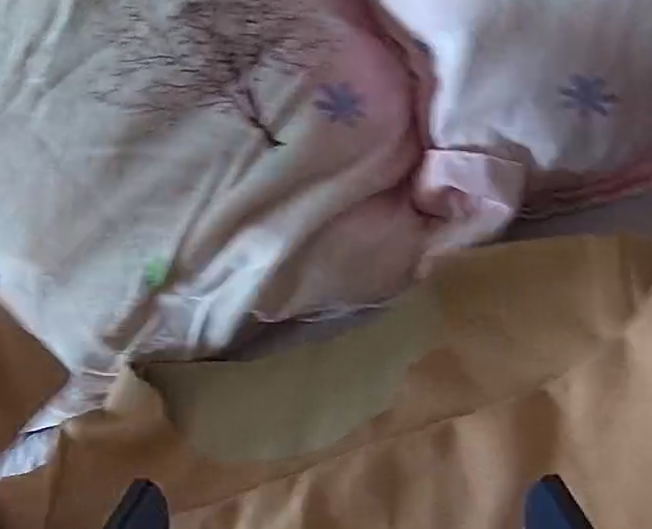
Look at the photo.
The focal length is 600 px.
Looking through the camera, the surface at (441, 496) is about 218mm away.
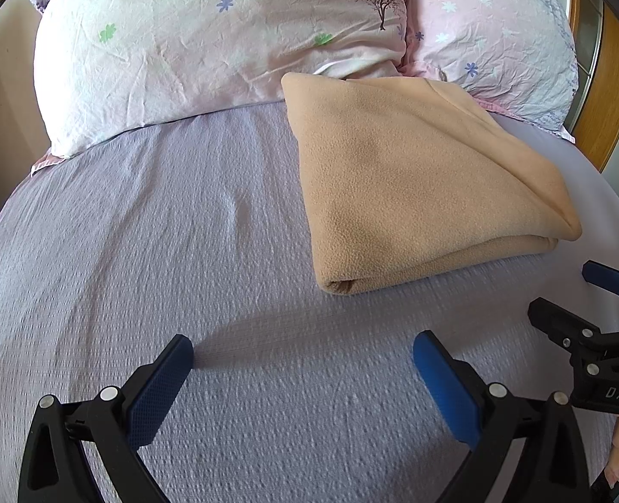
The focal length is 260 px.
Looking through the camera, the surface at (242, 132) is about 236mm away.
